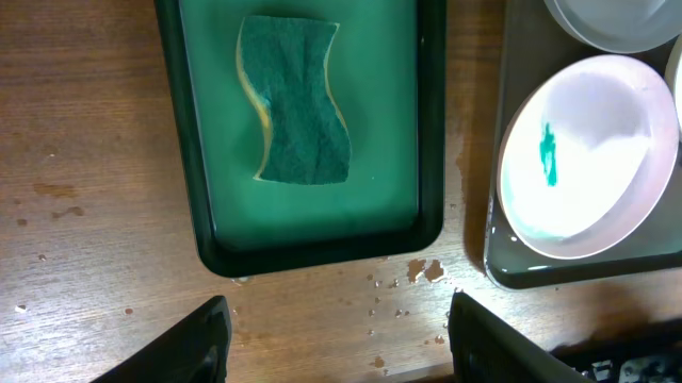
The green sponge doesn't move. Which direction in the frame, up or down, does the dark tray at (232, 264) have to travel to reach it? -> up
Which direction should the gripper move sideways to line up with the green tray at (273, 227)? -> left
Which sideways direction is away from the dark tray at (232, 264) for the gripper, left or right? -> right
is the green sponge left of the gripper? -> yes
